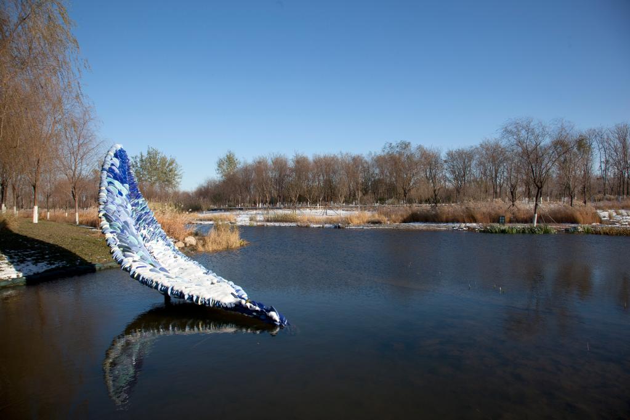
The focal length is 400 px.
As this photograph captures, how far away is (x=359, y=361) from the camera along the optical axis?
5934 mm

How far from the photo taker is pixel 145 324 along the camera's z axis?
757 cm

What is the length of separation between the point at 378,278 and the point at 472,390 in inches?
269

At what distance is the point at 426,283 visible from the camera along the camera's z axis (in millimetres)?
11070

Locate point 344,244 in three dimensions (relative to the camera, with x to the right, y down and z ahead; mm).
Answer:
(1555, 1798, 20828)

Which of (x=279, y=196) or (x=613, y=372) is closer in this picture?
(x=613, y=372)

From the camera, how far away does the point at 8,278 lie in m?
10.4

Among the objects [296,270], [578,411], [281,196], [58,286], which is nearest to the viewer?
[578,411]

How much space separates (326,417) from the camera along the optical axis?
14.8 feet

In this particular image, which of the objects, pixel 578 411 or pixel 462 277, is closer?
pixel 578 411

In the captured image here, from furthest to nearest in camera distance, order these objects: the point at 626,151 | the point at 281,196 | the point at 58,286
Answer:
1. the point at 281,196
2. the point at 626,151
3. the point at 58,286

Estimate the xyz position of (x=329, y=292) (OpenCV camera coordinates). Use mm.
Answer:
(377, 2095, 10086)

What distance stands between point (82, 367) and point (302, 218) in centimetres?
3177

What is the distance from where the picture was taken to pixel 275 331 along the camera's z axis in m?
7.15

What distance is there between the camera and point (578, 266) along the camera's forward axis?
13.3m

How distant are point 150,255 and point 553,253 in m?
15.4

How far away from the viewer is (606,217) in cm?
2842

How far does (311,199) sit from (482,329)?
6043cm

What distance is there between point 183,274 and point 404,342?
504 centimetres

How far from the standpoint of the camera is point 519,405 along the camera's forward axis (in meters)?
4.71

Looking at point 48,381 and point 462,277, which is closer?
point 48,381

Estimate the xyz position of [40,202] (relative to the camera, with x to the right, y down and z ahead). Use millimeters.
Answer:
(-47982, -1348, 69312)

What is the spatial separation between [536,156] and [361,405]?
96.1 feet
